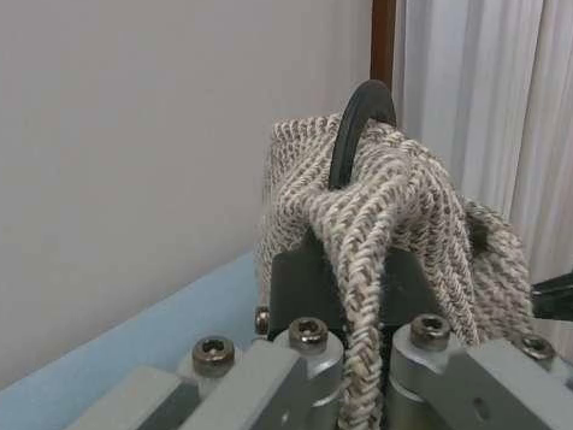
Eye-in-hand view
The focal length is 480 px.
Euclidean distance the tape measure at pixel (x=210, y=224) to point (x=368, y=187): not in view
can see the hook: yes
